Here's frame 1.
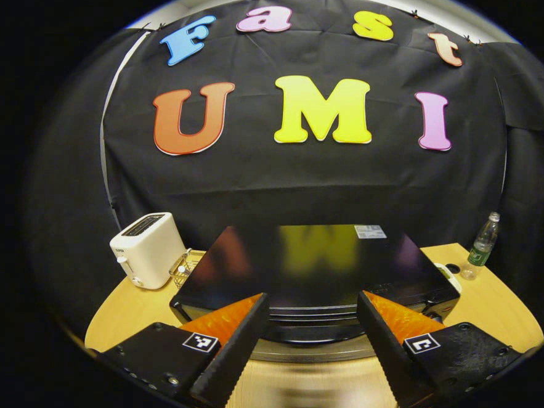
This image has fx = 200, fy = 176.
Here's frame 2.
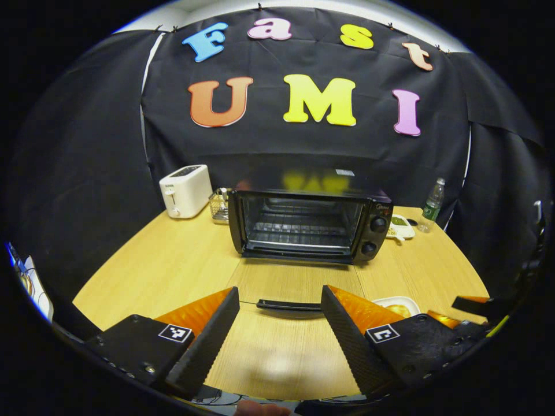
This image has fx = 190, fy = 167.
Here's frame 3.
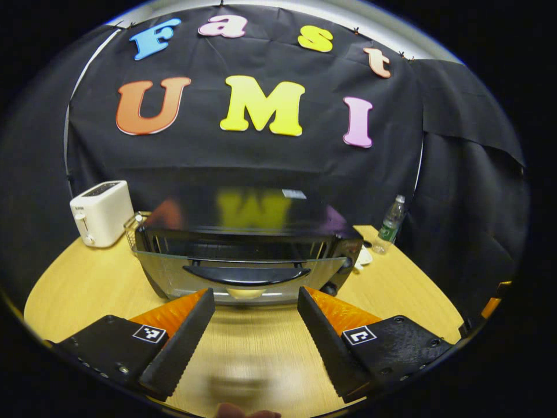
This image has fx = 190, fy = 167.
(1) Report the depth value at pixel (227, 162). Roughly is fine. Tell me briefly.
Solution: Maybe 64 centimeters.
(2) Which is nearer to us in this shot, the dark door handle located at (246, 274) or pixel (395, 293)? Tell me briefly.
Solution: the dark door handle located at (246, 274)
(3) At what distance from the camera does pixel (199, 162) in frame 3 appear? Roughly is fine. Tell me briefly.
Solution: It's roughly 61 centimeters from the lens.
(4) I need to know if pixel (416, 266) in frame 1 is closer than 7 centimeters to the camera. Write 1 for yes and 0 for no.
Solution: 0
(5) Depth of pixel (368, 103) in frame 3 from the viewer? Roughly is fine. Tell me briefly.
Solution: Somewhere near 68 centimeters.
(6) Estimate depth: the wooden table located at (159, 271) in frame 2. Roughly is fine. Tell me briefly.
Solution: It's about 35 centimeters away.
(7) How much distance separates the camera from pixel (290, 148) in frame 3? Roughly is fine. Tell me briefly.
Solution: Depth: 69 centimeters.
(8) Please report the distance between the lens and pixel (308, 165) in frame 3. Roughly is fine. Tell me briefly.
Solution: 72 centimeters, roughly.
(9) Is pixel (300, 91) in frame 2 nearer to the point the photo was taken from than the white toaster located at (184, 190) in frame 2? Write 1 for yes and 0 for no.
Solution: 0
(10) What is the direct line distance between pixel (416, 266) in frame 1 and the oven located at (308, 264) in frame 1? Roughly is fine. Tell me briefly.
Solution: The distance is about 13 centimeters.
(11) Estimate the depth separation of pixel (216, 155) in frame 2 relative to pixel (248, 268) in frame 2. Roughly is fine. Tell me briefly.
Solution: Estimated 39 centimeters.
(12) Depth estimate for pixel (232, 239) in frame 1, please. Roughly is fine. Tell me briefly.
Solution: That's 29 centimeters.
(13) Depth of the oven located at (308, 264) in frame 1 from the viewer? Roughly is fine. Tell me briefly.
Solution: Looks like 21 centimeters.
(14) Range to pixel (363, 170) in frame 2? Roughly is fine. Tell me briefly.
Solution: It's 76 centimeters away.
